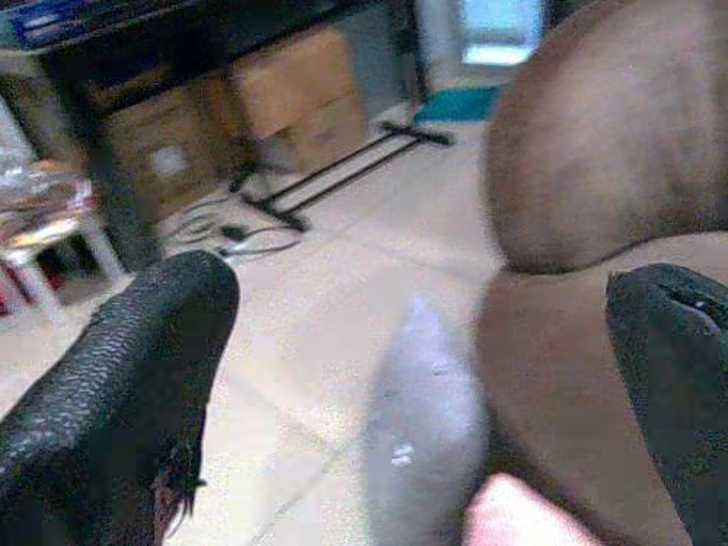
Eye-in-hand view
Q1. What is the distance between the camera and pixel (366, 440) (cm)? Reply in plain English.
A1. The camera is separated from pixel (366, 440) by 80.8 centimetres.

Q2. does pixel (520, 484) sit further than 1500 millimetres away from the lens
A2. nope

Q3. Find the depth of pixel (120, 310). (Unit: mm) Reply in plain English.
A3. From the viewpoint of this photo, pixel (120, 310) is 77 millimetres away.

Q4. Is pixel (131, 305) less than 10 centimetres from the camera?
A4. yep

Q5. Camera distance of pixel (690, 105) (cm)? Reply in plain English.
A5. From the viewpoint of this photo, pixel (690, 105) is 77.3 centimetres away.

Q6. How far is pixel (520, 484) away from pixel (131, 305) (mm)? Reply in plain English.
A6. Pixel (131, 305) lies at a distance from pixel (520, 484) of about 650 millimetres.

